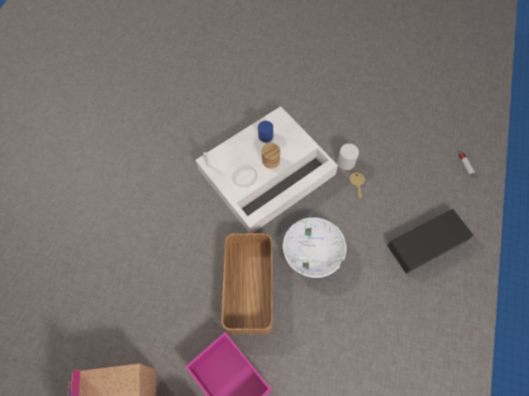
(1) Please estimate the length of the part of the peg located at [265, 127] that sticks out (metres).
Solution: ~0.028m.
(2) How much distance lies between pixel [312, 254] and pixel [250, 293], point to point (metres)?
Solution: ~0.119m.
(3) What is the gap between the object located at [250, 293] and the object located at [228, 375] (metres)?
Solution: ~0.005m.
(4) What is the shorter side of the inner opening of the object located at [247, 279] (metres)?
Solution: ~0.071m.
